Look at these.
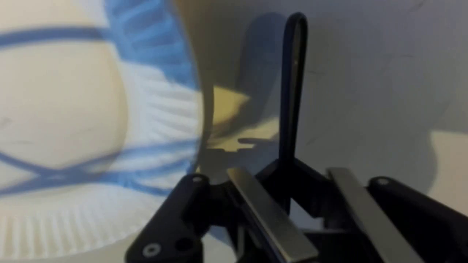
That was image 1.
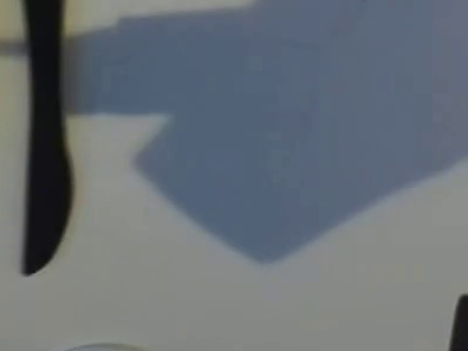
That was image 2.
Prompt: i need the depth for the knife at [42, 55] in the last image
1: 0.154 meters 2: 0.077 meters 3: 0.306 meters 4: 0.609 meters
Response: 3

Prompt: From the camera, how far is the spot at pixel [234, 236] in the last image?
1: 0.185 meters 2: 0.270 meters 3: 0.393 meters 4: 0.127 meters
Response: 3

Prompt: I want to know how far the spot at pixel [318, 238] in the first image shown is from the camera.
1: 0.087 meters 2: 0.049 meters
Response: 1

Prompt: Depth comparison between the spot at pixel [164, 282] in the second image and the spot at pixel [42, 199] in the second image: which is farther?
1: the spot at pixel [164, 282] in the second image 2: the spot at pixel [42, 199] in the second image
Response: 1

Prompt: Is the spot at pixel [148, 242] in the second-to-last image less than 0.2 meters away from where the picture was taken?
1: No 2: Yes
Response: 2

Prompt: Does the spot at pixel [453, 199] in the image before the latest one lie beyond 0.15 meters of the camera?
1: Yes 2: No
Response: 1

